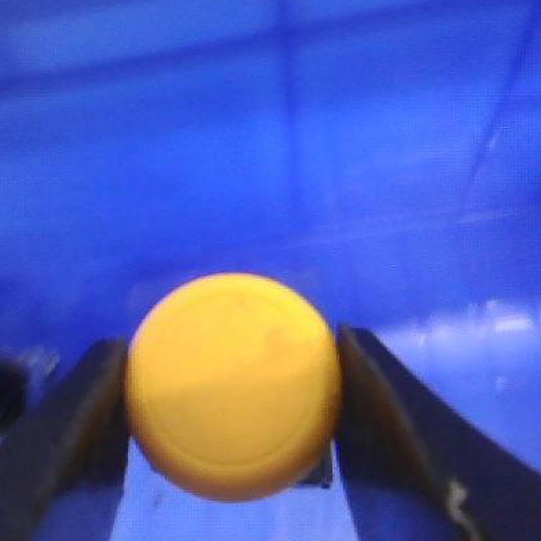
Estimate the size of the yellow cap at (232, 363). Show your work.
Actual span: about 3.6 cm
Opposite edges: (232, 273), (232, 499)
Apparent span = 499 - 273 = 226 px
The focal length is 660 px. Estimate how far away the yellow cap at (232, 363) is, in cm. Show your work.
Distance from the camera = focal length * actual span / apparent span = 660 * 3.6 / 226 = 10.5 cm
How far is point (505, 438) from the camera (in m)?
0.221
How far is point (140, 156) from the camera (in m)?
0.187
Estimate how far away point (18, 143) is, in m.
0.175
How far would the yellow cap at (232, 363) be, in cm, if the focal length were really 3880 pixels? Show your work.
Distance from the camera = focal length * actual span / apparent span = 3880 * 3.6 / 226 = 61.8 cm
